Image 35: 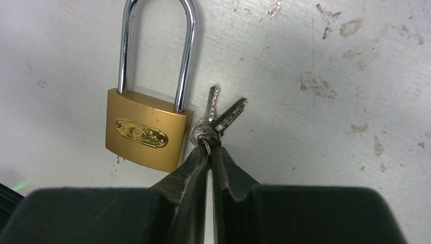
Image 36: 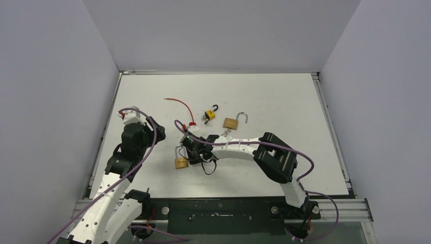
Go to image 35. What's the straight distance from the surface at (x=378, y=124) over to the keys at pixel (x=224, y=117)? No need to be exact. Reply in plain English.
Roughly 9 cm.
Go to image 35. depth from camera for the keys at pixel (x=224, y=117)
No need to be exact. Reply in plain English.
14 cm, roughly.
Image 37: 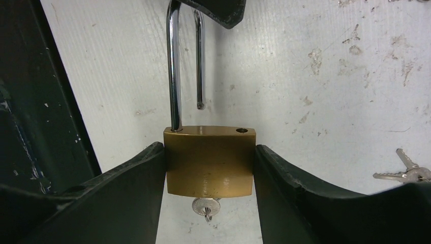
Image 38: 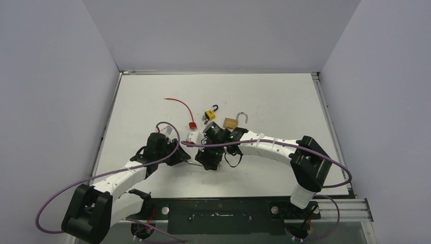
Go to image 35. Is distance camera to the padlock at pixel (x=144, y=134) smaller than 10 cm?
No
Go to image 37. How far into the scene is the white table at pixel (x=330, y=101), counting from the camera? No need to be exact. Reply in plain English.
Maybe 19 cm.
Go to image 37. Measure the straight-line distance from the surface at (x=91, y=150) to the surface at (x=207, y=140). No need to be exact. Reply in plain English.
They're about 16 cm apart.
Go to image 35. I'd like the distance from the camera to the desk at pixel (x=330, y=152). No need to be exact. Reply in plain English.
Depth: 13 cm.
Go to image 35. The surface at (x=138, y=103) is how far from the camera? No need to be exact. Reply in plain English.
Its depth is about 14 cm.
